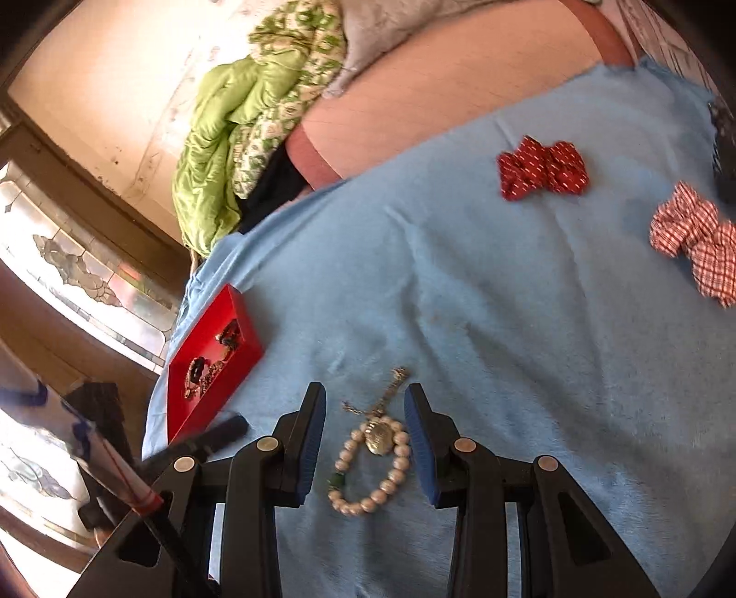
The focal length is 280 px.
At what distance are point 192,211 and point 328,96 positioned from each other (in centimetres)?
51.1

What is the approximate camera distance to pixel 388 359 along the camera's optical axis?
22.4 cm

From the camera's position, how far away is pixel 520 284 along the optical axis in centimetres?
18.1

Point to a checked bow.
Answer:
(695, 244)

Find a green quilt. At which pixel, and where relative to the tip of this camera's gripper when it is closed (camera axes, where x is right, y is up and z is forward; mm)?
(239, 120), offset (-302, 518, 388)

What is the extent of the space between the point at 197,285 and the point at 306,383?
68.4 cm

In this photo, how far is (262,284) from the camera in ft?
1.569

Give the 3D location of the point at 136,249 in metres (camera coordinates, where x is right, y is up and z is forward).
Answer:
(-1.011, 0.303, 0.935)

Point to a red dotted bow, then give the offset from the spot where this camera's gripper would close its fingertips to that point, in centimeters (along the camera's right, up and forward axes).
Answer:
(543, 170), offset (15.2, 16.1, 5.0)

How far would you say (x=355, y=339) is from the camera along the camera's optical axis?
26.1cm

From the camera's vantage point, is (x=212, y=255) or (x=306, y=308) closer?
(x=306, y=308)

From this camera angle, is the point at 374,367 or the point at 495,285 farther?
the point at 374,367

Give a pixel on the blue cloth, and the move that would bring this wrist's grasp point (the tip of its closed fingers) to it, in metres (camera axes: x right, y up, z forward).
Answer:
(483,299), offset (0.088, 0.050, 0.066)

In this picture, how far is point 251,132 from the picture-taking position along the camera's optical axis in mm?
540

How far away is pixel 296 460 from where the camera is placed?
0.074 metres

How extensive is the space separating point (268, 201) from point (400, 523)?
2.397 feet

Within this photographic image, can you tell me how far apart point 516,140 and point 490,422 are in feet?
1.066

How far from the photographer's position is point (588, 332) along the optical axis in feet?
0.434

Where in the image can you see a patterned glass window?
(78, 276)

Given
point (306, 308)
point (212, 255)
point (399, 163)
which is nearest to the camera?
point (306, 308)

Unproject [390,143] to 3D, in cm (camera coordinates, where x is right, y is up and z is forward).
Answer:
(5.3, 32.9, 46.2)

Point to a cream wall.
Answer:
(115, 69)

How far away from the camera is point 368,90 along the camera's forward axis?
15.72 inches
